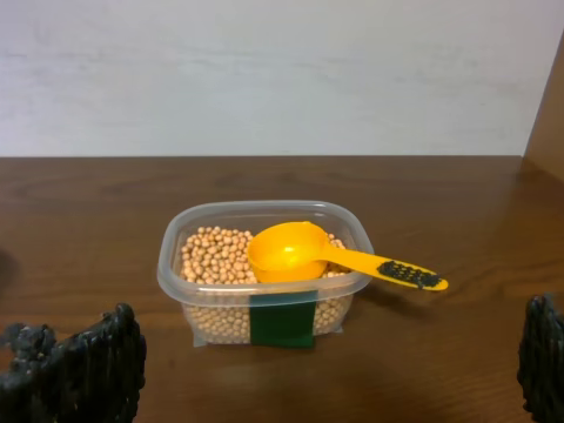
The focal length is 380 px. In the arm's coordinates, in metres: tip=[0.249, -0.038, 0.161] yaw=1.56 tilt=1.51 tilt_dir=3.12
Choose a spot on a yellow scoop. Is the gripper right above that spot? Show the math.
Yellow scoop: at (293, 252)
Spot straight below the gripper: below the picture
Error right in the picture ≈ -0.019 m
Error up in the picture ≈ 0.179 m
Picture right, in the arm's axes = (cos(yaw), sin(yaw)) = (cos(1.56), sin(1.56)) = (0.011, 1.000)
Picture up, in the arm's axes = (-sin(yaw), cos(yaw)) = (-1.000, 0.011)
Move = error right × picture right + error up × picture up = -0.019 × (0.011, 1.000) + 0.179 × (-1.000, 0.011) = (-0.179, -0.017) m
Target = tip + move = (0.249, -0.038) + (-0.179, -0.017) = (0.070, -0.055) m
Length of the move = √((-0.179)² + (-0.017)²) = 0.180 m
Lined up (within 0.02 m)? 0.180 ≥ 0.02, so no
